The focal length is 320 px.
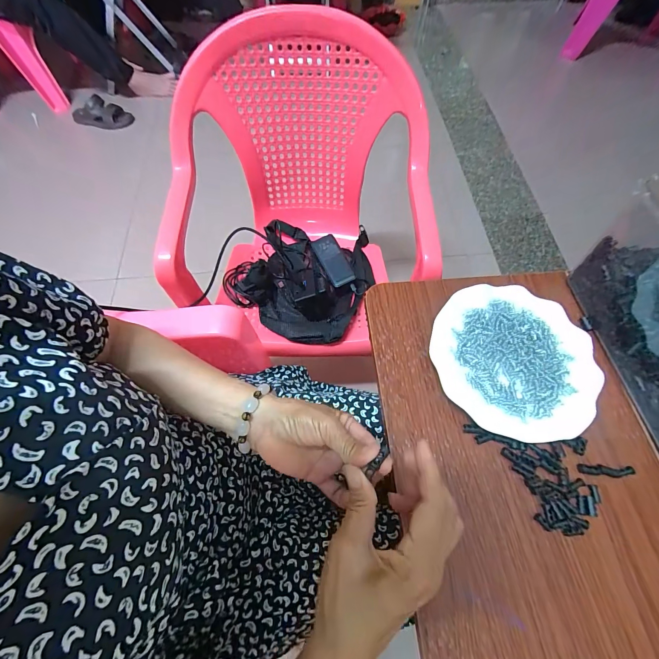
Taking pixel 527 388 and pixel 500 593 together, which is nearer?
pixel 500 593

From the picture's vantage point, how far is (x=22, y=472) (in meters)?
0.17

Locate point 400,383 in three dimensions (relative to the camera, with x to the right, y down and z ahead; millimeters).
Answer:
(84, 64, 374)

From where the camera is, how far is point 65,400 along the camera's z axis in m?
0.19

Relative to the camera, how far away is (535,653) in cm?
27.3

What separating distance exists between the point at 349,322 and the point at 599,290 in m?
0.39

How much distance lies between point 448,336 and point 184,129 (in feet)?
1.74

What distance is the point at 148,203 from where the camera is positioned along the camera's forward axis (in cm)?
152.3

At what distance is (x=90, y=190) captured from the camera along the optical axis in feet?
4.74

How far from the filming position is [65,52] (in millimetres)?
1126

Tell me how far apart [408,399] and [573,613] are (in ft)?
0.76

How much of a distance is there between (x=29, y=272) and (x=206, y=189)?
0.40 m

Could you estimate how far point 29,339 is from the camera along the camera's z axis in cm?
20.8

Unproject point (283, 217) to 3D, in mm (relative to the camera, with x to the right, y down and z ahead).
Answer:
(-104, -256, 719)

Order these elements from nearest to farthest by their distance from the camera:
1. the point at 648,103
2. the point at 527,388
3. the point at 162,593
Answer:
the point at 162,593 → the point at 527,388 → the point at 648,103

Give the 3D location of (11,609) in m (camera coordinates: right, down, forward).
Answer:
(-0.158, 0.139, 0.157)

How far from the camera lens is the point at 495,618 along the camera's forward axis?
28.5 centimetres

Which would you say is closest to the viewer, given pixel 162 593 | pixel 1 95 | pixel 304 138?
pixel 162 593

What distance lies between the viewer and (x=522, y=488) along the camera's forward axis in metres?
0.33

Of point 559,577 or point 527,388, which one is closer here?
point 559,577

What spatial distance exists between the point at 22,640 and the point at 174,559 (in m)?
0.08

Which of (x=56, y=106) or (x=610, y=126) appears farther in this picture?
(x=610, y=126)

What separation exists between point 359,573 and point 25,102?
1832 millimetres
